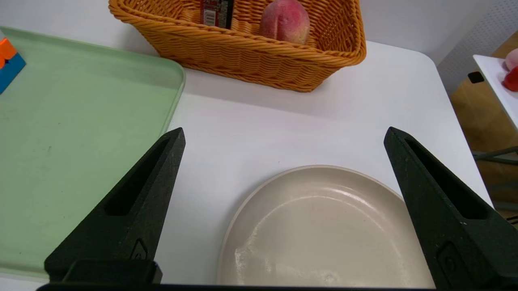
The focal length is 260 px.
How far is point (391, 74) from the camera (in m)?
0.44
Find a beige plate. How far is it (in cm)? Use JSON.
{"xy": [321, 233], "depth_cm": 26.0}
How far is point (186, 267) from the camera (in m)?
0.23
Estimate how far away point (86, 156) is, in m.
0.27
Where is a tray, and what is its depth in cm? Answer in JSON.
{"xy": [89, 100], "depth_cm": 31.3}
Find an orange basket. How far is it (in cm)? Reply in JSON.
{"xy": [229, 53], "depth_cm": 31.9}
